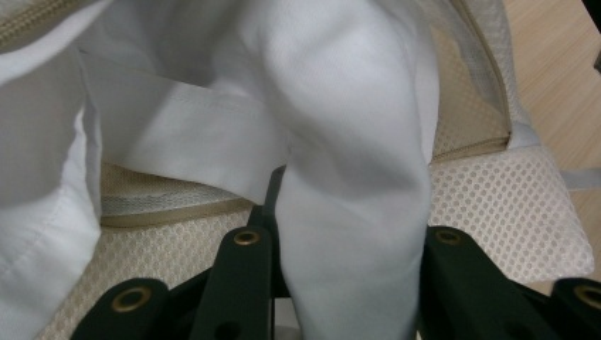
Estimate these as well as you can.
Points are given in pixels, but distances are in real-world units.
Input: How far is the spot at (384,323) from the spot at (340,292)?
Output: 1.1 cm.
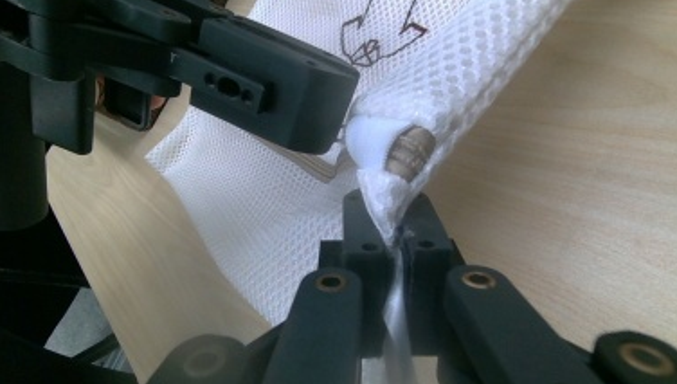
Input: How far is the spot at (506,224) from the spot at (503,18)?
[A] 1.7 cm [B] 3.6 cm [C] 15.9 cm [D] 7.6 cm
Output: D
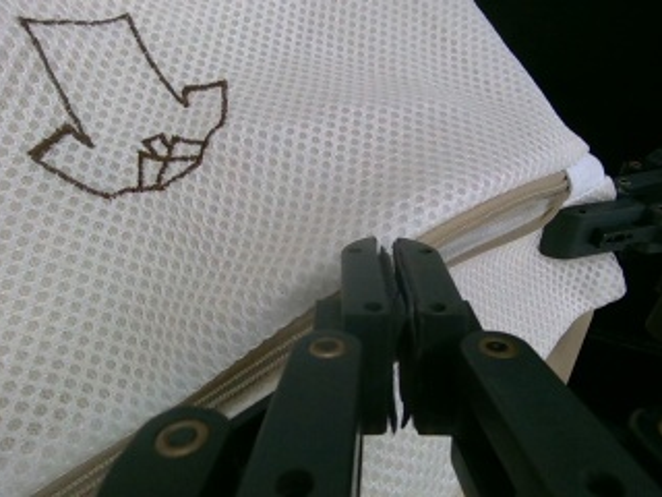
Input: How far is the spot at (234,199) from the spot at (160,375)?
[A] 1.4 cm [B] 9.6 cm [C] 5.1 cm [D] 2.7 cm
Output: C
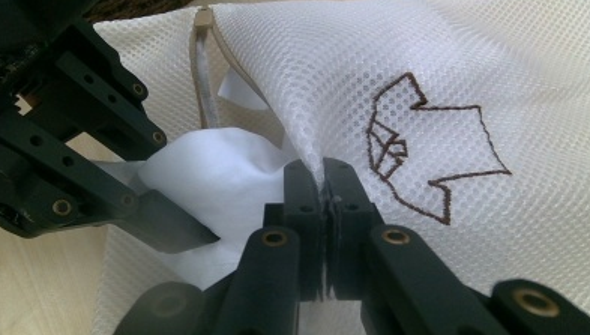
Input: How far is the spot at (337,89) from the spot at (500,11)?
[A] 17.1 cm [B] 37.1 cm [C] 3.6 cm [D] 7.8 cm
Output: A
